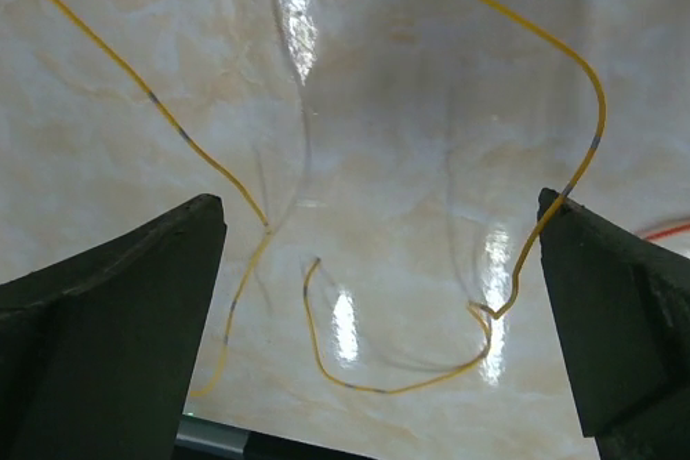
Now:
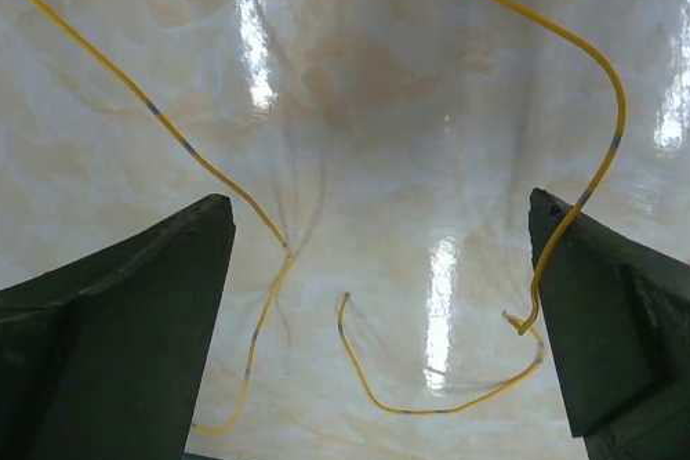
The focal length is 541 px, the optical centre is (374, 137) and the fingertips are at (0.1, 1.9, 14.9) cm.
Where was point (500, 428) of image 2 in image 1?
[472, 400]
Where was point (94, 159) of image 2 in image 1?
[80, 137]
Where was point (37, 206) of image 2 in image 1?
[39, 181]
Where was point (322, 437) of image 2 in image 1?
[308, 403]
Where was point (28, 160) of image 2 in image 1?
[27, 139]
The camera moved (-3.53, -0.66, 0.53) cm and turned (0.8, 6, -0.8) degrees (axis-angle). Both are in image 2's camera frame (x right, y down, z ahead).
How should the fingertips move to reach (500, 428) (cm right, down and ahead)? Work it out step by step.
Match in image 1: (472, 400)
Lens distortion: small
With the camera's turn undone = (472, 400) rotated by (-0.8, -6, 0.8) degrees = (411, 407)
Shift in x = 411 − 500 = -89 px
Pixels from centre = 411 − 374 = 37 px
Depth = (focal length × move right − pixels from centre × move ahead) ÷ shift = (541 × (-3.53) − 37 × 0.53) ÷ (-89) = (-1909.73 − 19.61) ÷ (-89) = -1929.34 ÷ (-89) = 21.7 cm
Right of the camera = (x − centre x) × depth ÷ focal length = (500 − 374) × 21.7 ÷ 541 = 5.1 cm
Down from the camera = (y − centre y) × depth ÷ focal length = (428 − 137) × 21.7 ÷ 541 = 11.7 cm
Offset = (right, down, depth) − fingertips = (5.1, 11.7, 21.7) − (0.1, 1.9, 14.9) = (5.0, 9.8, 6.8) cm
Is that point where the fingertips would close? no
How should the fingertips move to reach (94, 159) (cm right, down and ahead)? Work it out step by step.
Match in image 1: (80, 137)
Lens distortion: small
With the camera's turn undone = (80, 137) rotated by (-0.8, -6, 0.8) degrees = (2, 140)
Shift in x = 2 − 94 = -92 px
Pixels from centre = 2 − 374 = -372 px
Depth = (focal length × move right − pixels from centre × move ahead) ÷ shift = (541 × (-3.53) − (-372) × 0.53) ÷ (-92) = (-1909.73 − (-197.16)) ÷ (-92) = -1712.57 ÷ (-92) = 18.6 cm
Right of the camera = (x − centre x) × depth ÷ focal length = (94 − 374) × 18.6 ÷ 541 = -9.6 cm
Down from the camera = (y − centre y) × depth ÷ focal length = (159 − 137) × 18.6 ÷ 541 = 0.8 cm
Offset = (right, down, depth) − fingertips = (-9.6, 0.8, 18.6) − (0.1, 1.9, 14.9) = (-9.7, -1.1, 3.7) cm
Is that point where the fingertips would close? no
